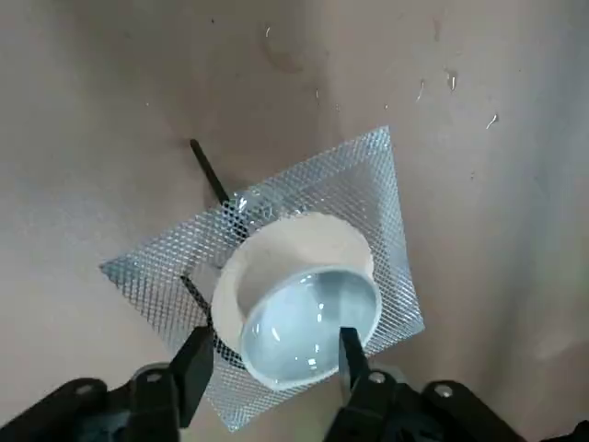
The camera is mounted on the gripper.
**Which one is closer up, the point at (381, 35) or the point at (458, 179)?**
The point at (381, 35).

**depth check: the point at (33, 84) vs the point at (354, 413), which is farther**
The point at (33, 84).

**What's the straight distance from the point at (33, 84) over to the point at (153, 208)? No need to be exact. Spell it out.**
Ten centimetres.

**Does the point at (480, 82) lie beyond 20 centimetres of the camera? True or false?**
True.

